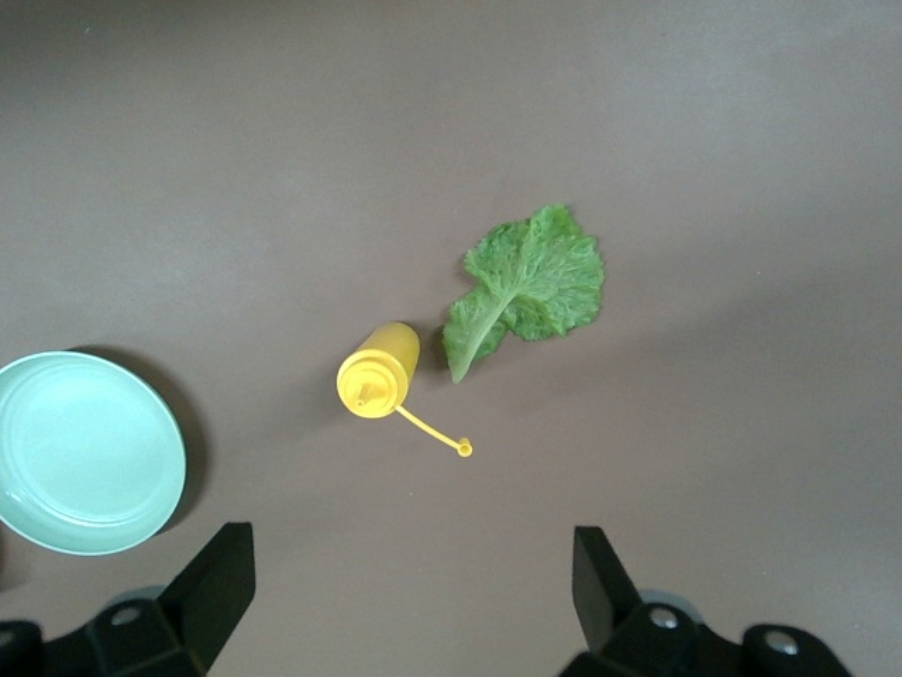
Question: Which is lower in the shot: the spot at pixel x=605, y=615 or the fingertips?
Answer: In the shot, the spot at pixel x=605, y=615 appears lower than the fingertips.

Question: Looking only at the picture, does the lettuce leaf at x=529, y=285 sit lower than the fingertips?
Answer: No.

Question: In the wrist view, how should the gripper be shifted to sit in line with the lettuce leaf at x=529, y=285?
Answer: That's 3.1 inches right and 2.8 inches up.

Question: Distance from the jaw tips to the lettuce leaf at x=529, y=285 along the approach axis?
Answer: Close to 12.4 inches.

